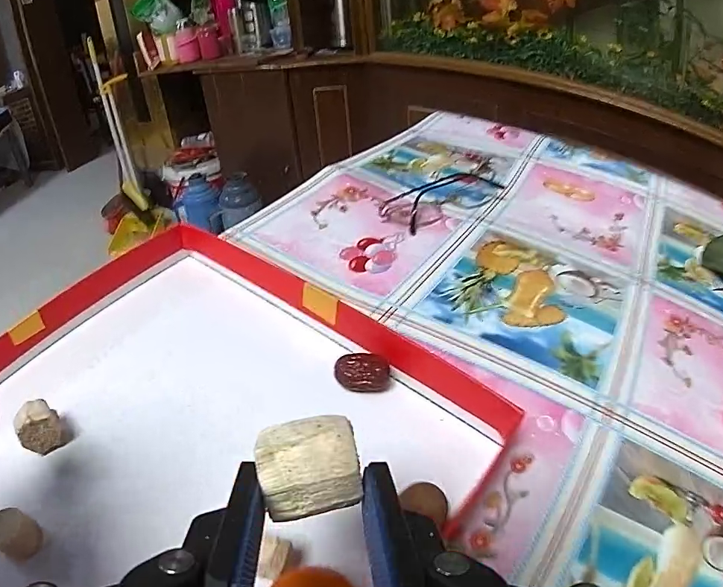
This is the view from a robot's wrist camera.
Which of the two, the spot at pixel [626, 147] or the spot at pixel [457, 392], is further from the camera? Answer: The more distant is the spot at pixel [626, 147].
Which of the two, the spot at pixel [692, 442] or the spot at pixel [34, 118], is further from the camera? Answer: The more distant is the spot at pixel [34, 118].
Which of the two, the spot at pixel [304, 41] or the spot at pixel [506, 478], is further from the camera? Answer: The more distant is the spot at pixel [304, 41].
Can you measure the spot at pixel [34, 118] to the spot at pixel [304, 41]? Answer: I get 2.852m.
How far is the spot at pixel [626, 147] to the spot at pixel [595, 176]? Answer: I get 0.747m.
